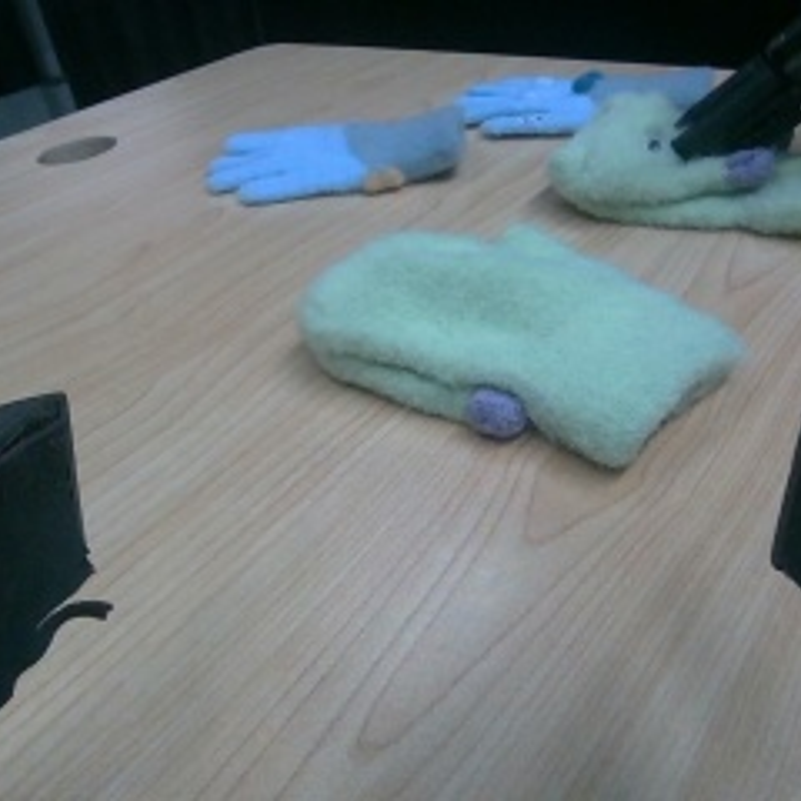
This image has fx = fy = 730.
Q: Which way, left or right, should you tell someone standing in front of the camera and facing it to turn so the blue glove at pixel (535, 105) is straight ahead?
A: left
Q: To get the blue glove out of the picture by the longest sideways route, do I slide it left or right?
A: left
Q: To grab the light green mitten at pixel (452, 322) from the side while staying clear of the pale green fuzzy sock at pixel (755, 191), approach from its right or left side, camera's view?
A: left
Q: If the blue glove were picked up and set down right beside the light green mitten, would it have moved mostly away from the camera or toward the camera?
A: toward the camera
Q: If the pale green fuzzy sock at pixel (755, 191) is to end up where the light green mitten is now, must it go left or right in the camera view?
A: left
